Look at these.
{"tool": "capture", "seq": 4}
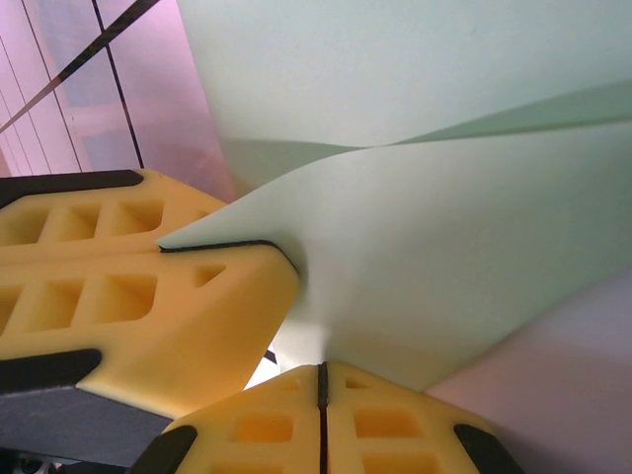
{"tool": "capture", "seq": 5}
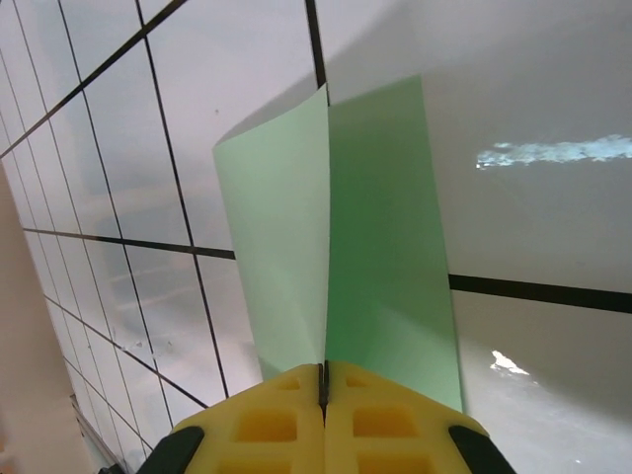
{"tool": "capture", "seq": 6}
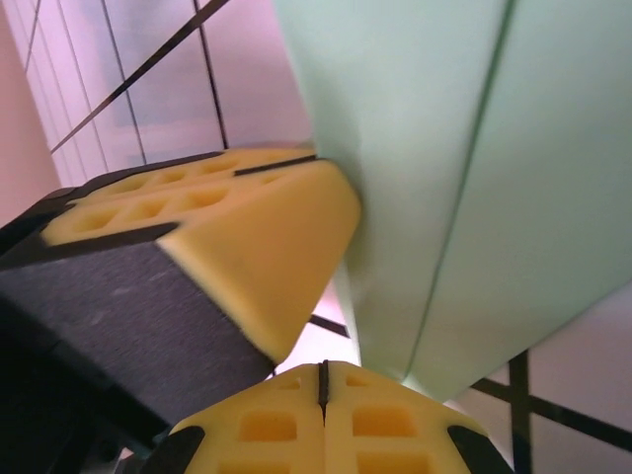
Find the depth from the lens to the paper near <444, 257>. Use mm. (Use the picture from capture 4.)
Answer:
60 mm
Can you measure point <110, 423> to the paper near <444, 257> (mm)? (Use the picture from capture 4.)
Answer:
65 mm
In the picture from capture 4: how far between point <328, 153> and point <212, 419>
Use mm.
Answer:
50 mm
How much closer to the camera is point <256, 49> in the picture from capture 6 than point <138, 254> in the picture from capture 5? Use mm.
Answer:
136 mm
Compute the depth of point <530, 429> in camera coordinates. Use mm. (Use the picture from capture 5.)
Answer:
92 mm
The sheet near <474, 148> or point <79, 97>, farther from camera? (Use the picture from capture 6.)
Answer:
Point <79, 97>
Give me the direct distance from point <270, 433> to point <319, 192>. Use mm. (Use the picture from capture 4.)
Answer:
45 mm
